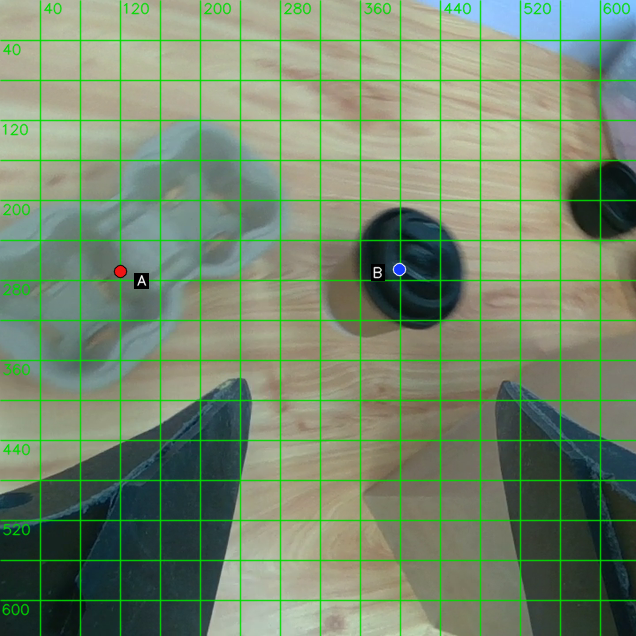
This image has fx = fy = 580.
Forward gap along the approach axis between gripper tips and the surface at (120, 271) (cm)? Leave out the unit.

17.8

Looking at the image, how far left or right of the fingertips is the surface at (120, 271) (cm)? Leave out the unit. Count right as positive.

-16.5

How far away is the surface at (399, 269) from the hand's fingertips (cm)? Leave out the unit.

24.4

